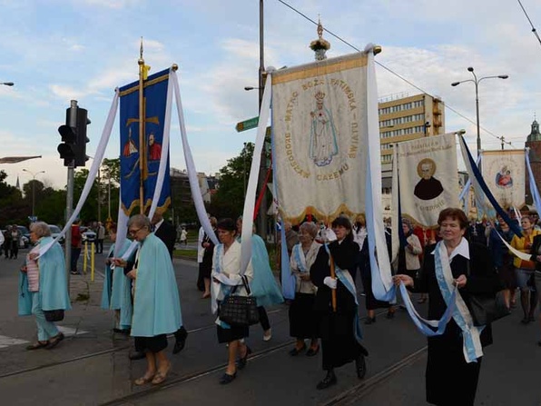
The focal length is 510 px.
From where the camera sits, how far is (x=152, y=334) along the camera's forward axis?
510cm

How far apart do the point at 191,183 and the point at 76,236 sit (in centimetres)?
1061

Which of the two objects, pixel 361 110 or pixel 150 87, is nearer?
pixel 361 110

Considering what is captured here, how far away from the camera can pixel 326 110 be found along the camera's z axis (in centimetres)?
553

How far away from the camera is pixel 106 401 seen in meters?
4.69

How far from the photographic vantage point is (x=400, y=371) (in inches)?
222

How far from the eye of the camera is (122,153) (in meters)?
7.34

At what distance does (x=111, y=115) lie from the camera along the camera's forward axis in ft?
23.6

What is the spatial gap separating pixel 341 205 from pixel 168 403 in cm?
259

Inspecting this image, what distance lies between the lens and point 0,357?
20.4 ft

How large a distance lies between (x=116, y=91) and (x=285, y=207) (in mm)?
3397

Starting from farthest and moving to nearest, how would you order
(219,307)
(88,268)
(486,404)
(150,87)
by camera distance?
1. (88,268)
2. (150,87)
3. (219,307)
4. (486,404)

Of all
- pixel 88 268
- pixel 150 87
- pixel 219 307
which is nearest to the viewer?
pixel 219 307

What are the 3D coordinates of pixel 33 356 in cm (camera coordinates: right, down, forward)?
(-296, 191, 627)

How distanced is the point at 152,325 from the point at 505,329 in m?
5.58

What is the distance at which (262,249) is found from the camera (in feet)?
23.2

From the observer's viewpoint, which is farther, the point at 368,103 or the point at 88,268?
the point at 88,268

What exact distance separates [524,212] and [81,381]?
23.4ft

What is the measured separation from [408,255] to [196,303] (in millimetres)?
4416

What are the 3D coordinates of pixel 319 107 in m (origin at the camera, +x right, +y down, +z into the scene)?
(0.55, -1.06, 5.60)

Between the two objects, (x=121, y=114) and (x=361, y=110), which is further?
(x=121, y=114)

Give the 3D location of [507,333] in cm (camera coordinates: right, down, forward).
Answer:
(352, 194, 752)

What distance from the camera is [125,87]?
7391 millimetres
